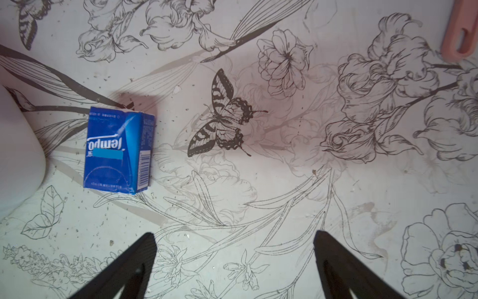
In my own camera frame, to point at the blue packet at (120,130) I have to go up.
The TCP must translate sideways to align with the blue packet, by eleven centimetres to the left.
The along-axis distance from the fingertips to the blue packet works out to eight centimetres.
